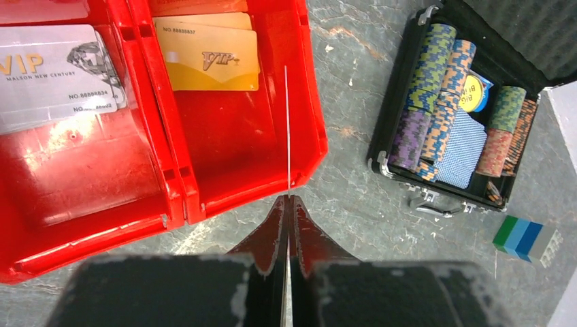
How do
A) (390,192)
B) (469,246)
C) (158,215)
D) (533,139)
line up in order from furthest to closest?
1. (533,139)
2. (469,246)
3. (390,192)
4. (158,215)

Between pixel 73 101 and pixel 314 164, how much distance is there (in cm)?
19.2

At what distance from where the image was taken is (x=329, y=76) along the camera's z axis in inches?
12.95

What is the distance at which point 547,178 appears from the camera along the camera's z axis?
61.4 centimetres

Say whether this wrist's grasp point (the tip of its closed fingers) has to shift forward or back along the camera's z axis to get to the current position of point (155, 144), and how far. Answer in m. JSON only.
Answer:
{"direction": "forward", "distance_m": 0.040}

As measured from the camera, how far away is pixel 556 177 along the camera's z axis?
0.631 meters

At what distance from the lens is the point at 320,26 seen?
313mm

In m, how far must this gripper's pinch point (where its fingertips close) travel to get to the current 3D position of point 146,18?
0.136

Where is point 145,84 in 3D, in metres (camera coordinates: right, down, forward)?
(-0.091, -0.049, 0.180)

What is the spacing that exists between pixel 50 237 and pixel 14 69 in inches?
4.65

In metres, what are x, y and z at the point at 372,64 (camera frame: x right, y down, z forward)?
(0.095, -0.121, 0.354)

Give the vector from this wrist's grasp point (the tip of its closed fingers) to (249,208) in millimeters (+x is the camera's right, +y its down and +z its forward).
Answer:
(-44, 27, 159)

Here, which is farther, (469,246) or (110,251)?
(469,246)

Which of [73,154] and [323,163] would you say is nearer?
[73,154]

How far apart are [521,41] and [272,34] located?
0.369 meters

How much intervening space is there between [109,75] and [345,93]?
0.768 feet

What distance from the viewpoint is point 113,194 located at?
246 millimetres

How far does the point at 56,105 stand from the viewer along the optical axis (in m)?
0.211

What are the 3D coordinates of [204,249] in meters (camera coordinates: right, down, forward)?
(-0.089, 0.085, 0.294)

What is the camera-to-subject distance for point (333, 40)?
12.73 inches

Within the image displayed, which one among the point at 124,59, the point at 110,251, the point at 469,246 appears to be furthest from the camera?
the point at 469,246

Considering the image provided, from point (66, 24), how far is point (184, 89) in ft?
0.289

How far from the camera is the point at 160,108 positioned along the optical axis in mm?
185

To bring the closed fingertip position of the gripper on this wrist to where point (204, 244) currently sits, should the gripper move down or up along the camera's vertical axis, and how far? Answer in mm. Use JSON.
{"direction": "down", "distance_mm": 61}

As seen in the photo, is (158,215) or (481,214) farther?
(481,214)

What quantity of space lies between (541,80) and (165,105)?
55.3 cm

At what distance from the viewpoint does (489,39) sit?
387 mm
